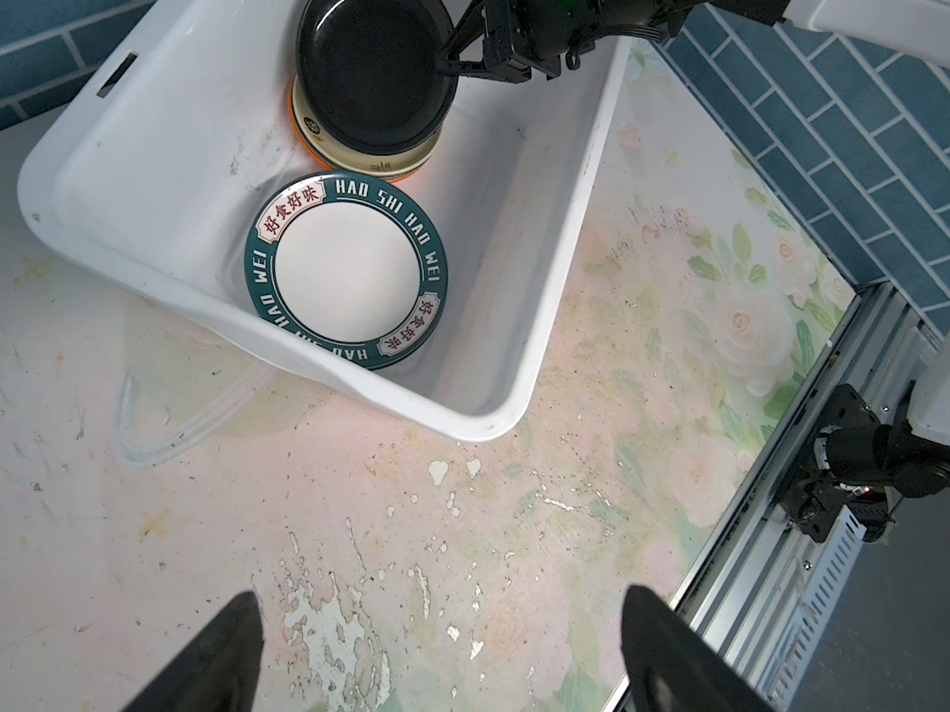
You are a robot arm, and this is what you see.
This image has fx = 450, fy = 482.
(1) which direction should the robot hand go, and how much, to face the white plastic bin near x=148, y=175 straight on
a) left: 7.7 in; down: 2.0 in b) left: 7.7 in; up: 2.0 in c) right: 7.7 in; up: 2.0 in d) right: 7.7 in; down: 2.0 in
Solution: b
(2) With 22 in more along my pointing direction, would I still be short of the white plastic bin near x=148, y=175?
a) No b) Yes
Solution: a
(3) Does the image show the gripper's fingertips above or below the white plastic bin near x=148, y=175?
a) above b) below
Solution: b
